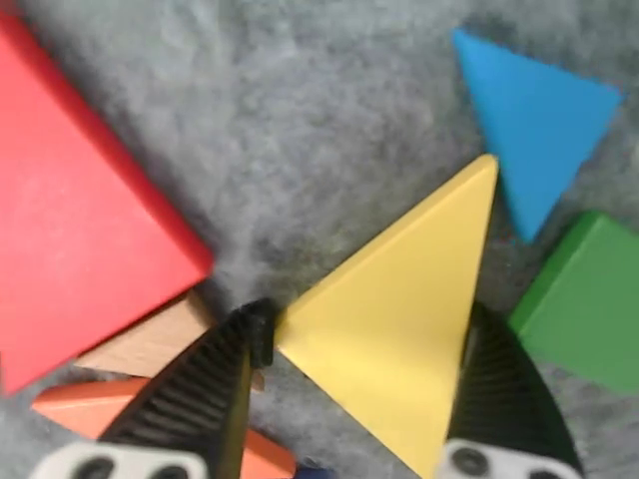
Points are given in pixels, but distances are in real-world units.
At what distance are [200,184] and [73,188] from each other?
2.5 centimetres

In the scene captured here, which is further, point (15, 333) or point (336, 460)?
point (336, 460)

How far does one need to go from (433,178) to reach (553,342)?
4.9 centimetres

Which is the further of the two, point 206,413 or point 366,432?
point 366,432

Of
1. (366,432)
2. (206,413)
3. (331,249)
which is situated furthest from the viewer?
(366,432)

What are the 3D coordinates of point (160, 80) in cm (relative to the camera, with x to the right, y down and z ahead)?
(-3.2, -3.2, 9.3)

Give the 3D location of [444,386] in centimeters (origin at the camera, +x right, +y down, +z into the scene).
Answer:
(3.3, 3.9, 11.5)

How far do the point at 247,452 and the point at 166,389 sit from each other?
5.4 cm

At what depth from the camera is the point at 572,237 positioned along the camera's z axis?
0.326ft

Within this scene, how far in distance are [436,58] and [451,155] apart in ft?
0.066

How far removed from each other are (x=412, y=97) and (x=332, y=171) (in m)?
0.023

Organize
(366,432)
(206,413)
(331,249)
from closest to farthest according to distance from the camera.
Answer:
(206,413), (331,249), (366,432)

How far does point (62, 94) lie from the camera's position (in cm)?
8.9

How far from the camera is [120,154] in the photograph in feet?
0.318

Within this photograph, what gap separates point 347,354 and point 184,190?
5.6 centimetres

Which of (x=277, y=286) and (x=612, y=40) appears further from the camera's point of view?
(x=277, y=286)

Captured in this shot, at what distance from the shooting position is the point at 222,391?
3.51 inches

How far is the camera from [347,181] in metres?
0.101

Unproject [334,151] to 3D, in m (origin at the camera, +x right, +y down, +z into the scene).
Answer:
(0.004, -0.018, 0.098)

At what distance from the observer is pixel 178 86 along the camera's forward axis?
0.307ft

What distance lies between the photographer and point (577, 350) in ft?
0.354

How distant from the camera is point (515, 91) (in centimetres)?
8.4

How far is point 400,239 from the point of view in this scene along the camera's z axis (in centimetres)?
9.8
